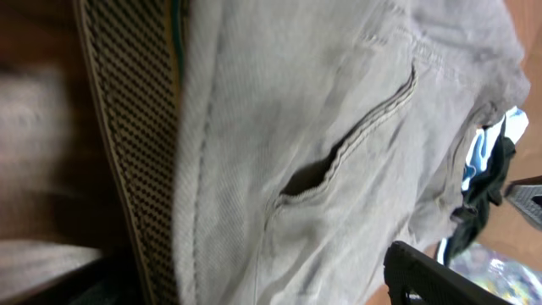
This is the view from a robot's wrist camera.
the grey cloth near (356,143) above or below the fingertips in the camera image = above
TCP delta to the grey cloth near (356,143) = right 5 cm; up 0 cm; forward 8 cm
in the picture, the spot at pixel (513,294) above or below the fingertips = below
